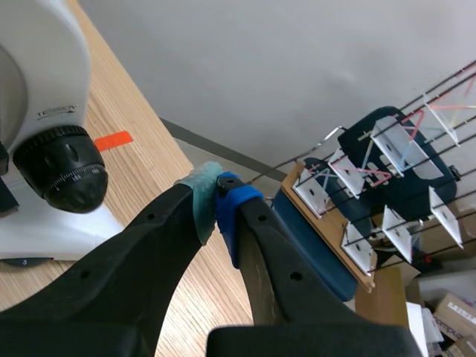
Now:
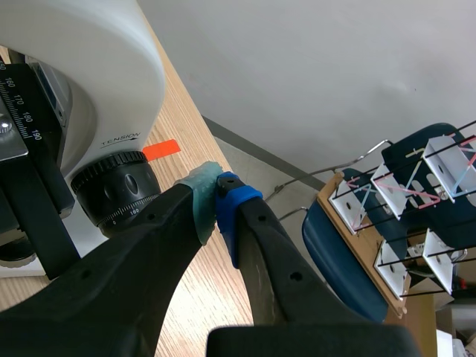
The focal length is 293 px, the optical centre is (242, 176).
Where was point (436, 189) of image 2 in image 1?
[388, 167]
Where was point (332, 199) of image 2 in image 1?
[295, 187]
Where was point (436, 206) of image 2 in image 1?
[388, 182]
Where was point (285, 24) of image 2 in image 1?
[234, 23]
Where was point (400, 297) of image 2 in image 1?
[368, 272]
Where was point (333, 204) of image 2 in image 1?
[297, 191]
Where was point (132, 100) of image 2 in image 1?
[58, 66]
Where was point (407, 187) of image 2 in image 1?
[362, 168]
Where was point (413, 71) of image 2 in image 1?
[356, 60]
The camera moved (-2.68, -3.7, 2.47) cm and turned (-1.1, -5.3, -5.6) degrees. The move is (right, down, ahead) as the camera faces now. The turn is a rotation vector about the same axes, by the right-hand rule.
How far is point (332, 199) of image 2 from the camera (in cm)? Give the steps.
Same point in image 1: (295, 187)
Lens distortion: small
Without the rotation = (295, 187) rotated by (1.1, 5.3, 5.6) degrees = (322, 188)
Parallax in y = 188 − 199 = -11 px
Pixels from centre = 188 − 176 = 12 px
Depth = (focal length × move down − pixels from centre × move ahead) ÷ parallax = (293 × (-3.7) − 12 × 2.47) ÷ (-11) = (-1084.1 − 29.64) ÷ (-11) = -1113.74 ÷ (-11) = 101.2 cm
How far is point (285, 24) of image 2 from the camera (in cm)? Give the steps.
Same point in image 1: (234, 23)
Lens distortion: small
Without the rotation = (234, 23) rotated by (1.1, 5.3, 5.6) degrees = (277, 16)
Parallax in x = 277 − 285 = -8 px, too small to triangulate
Estimated depth ≈ 89.9 cm
